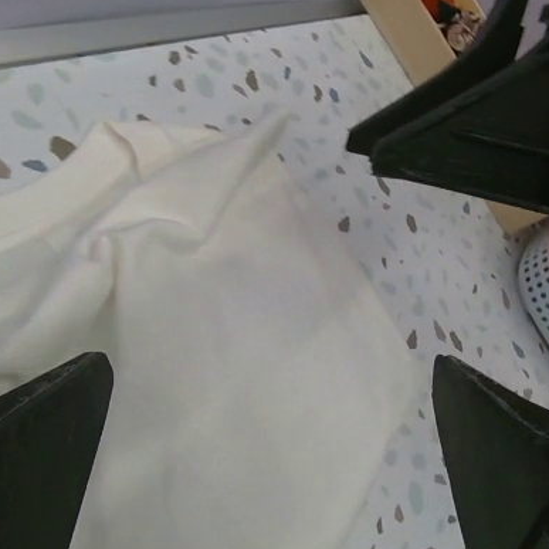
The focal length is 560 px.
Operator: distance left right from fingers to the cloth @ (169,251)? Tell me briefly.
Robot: Maybe 0.065m left.
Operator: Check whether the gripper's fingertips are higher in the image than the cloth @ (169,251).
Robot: No.
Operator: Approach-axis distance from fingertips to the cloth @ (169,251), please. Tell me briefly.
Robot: Close to 0.138m.
